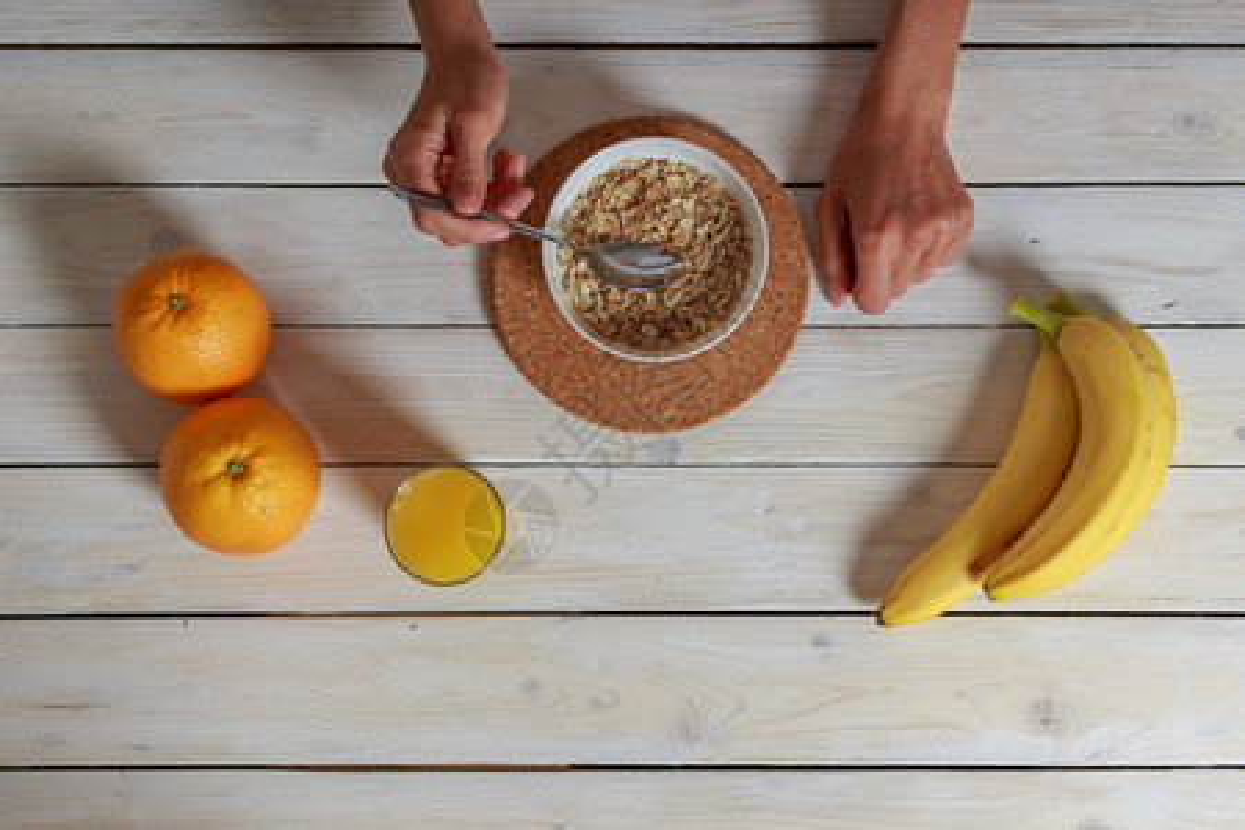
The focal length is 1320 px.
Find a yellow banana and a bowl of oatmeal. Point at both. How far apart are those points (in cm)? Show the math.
Yellow banana: pixel (1091, 463), depth ≈ 70.4 cm
Bowl of oatmeal: pixel (670, 222), depth ≈ 72.9 cm
Gap across the image ≈ 26.0 cm
Depth gap = 72.9 - 70.4 = 2.5 cm
Distance = √(gap across the image² + depth gap²) = √(26.0² + 2.5²) = 26.1 cm
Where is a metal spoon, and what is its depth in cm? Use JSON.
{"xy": [598, 258], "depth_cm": 71.8}
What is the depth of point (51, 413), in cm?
75.5
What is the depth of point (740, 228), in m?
0.726
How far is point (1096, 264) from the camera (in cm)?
76.3
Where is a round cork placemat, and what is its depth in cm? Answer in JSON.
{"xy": [629, 377], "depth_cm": 74.2}
